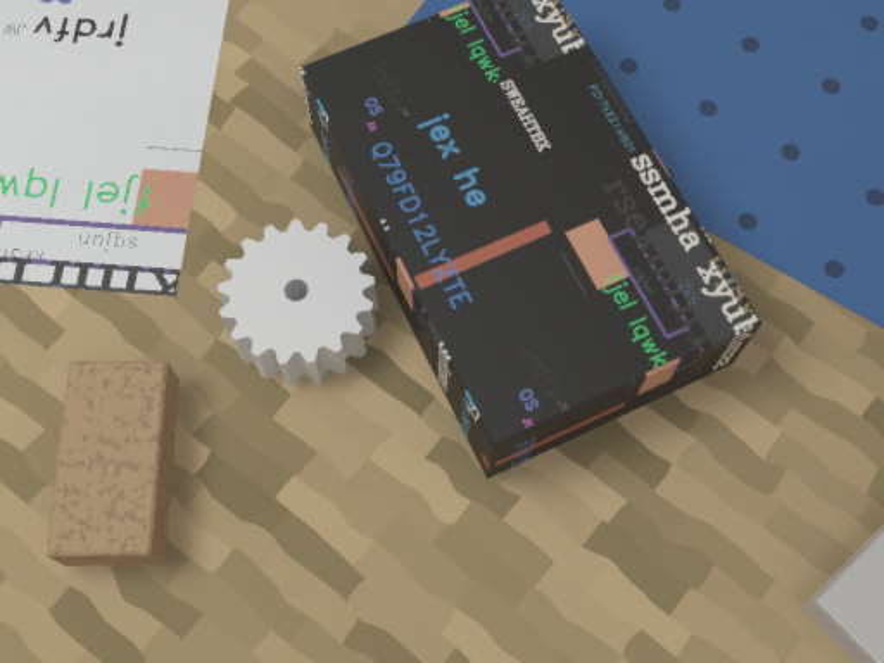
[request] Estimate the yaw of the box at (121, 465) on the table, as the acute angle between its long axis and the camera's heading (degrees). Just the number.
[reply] 1
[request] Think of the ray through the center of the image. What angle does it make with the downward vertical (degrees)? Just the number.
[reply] 21
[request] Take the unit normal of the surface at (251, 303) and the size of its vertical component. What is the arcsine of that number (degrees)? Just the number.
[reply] 90
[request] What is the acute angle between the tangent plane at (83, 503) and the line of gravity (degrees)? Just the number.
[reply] 90
